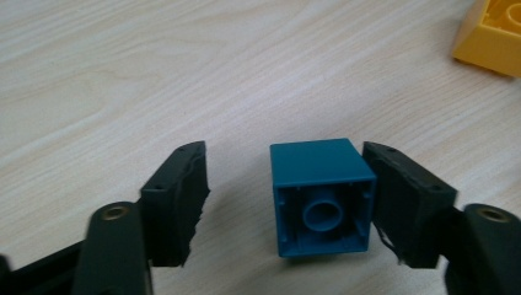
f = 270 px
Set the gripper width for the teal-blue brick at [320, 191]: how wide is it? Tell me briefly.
The teal-blue brick at [320, 191]: about 28 mm.

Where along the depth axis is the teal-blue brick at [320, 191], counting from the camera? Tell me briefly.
Estimated at 77 mm.

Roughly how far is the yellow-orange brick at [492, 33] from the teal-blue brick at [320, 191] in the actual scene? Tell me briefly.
103 mm or so.

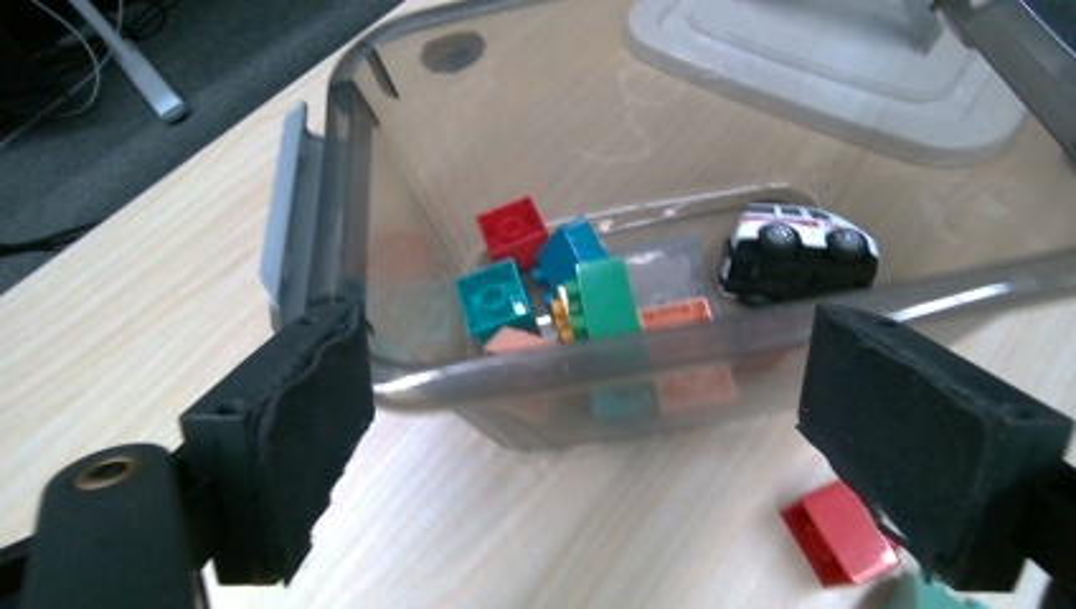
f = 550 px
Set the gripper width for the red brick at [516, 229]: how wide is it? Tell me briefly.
The red brick at [516, 229]: about 32 mm.

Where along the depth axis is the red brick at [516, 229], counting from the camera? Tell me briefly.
Estimated at 293 mm.

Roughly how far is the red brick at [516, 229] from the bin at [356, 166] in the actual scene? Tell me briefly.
115 mm or so.

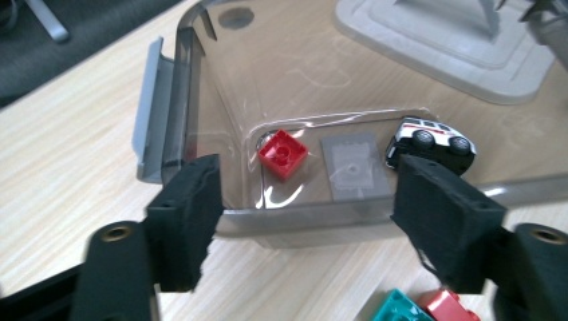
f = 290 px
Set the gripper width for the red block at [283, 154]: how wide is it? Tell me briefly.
The red block at [283, 154]: about 35 mm.

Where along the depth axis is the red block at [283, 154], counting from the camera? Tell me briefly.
Estimated at 257 mm.

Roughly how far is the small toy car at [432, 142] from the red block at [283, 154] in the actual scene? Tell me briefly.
121 mm or so.

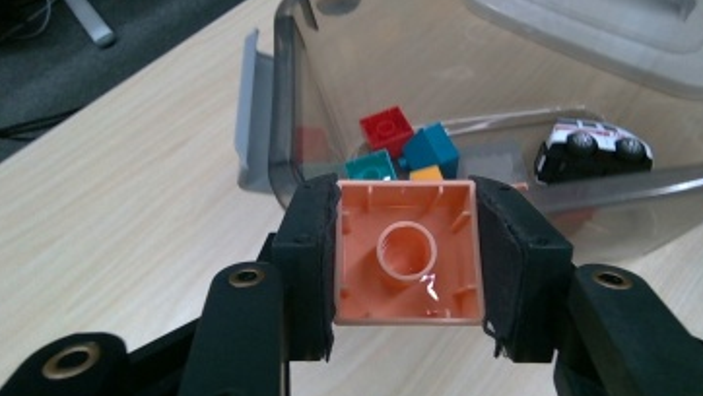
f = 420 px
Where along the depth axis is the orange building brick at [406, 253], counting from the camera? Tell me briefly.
Estimated at 102 mm.

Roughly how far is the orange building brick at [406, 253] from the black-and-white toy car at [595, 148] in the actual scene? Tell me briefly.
204 mm or so.

